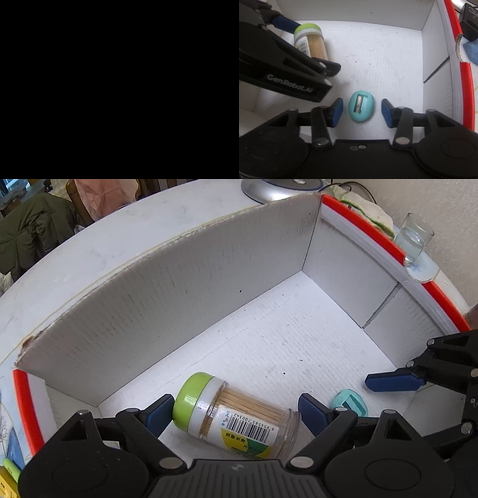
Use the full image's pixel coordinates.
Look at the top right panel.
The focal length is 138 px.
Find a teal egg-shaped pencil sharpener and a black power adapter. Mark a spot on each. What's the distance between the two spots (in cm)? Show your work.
Teal egg-shaped pencil sharpener: at (361, 106), depth ≈ 16.4 cm
Black power adapter: at (472, 25), depth ≈ 19.6 cm
Offset in the image plane ≈ 25.3 cm
Depth offset = 19.6 − 16.4 = 3.2 cm
Distance = √(offset in the image plane² + depth offset²) = √(25.3² + 3.2²) = 25.5 cm
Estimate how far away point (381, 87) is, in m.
0.193
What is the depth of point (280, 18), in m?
0.153
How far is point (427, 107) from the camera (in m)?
0.161
